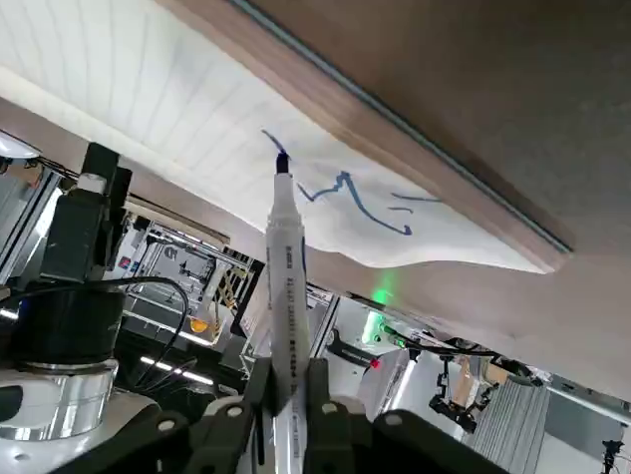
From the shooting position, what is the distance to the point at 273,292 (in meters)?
0.135

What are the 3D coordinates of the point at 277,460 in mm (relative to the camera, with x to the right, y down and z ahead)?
(-14, 81, 139)

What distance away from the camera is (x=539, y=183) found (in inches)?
3.90

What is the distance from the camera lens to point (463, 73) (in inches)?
2.88

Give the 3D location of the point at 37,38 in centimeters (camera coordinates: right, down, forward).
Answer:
(-8.8, -6.3, 12.1)

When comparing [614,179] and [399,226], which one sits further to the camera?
[399,226]

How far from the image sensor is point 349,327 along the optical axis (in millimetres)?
923

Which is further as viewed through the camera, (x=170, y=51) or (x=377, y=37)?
(x=170, y=51)

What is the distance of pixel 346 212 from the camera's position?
17.2 cm

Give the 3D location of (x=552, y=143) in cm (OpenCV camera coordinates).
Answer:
(5.1, -2.0, 8.2)

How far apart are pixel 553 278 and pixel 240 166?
0.148 m

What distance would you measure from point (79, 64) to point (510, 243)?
0.155m

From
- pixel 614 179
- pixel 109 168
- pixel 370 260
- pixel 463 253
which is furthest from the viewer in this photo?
pixel 109 168

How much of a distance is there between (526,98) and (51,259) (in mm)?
288

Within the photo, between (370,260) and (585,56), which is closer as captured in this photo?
(585,56)

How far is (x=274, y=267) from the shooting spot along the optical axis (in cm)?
13.4

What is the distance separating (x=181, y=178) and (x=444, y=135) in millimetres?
212

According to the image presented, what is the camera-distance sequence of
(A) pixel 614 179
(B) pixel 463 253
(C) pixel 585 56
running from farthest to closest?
(B) pixel 463 253 → (A) pixel 614 179 → (C) pixel 585 56

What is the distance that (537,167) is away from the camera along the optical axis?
9.3 cm

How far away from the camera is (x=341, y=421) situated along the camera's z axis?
101mm

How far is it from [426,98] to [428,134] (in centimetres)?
1.5

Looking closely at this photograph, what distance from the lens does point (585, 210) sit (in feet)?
0.337
